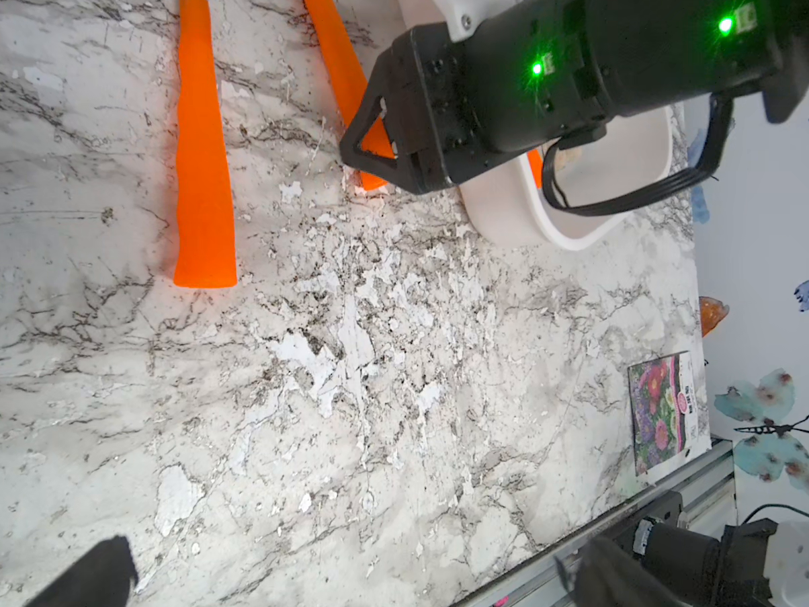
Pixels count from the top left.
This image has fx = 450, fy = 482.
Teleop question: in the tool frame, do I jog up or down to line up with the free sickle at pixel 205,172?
To aim directly at the free sickle at pixel 205,172, the end effector must shift, in its own frame, up.
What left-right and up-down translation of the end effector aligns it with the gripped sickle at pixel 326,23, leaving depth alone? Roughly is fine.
To center the gripped sickle at pixel 326,23 on the tool axis, the gripper moves 11 mm left and 106 mm up.
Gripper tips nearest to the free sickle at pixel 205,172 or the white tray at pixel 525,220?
Looking at the free sickle at pixel 205,172 and the white tray at pixel 525,220, the one closer to the robot's fingers is the free sickle.
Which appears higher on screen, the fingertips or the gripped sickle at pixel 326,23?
In the 2D image, the gripped sickle at pixel 326,23 appears higher than the fingertips.
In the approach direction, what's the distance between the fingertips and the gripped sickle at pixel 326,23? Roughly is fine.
To be level with the gripped sickle at pixel 326,23, the gripper must still advance 264 mm.
